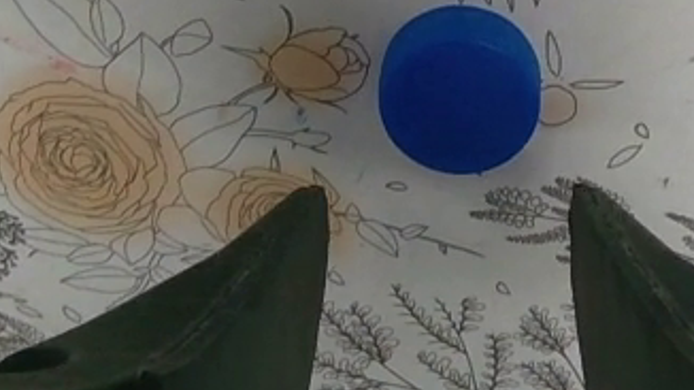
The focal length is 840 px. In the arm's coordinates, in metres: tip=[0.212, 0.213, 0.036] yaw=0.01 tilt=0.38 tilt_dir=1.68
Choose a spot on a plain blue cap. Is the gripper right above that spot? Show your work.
Plain blue cap: pixel (458, 69)
Going straight down, the gripper lands at: (450, 181)
Error right in the image ≈ 0.002 m
Error up in the image ≈ 0.023 m
Image right, in the arm's axes = (cos(yaw), sin(yaw)) = (cos(0.01), sin(0.01)) = (1.000, 0.010)
Image up, in the arm's axes = (-sin(yaw), cos(yaw)) = (-0.010, 1.000)
Move = error right × image right + error up × image up = 0.002 × (1.000, 0.010) + 0.023 × (-0.010, 1.000) = (0.002, 0.023) m
Target = tip + move = (0.212, 0.213) + (0.002, 0.023) = (0.214, 0.236) m
Distance to move = √(0.002² + 0.023²) = 0.023 m
Lined up (within 0.02 m)? 0.023 ≥ 0.02, so no
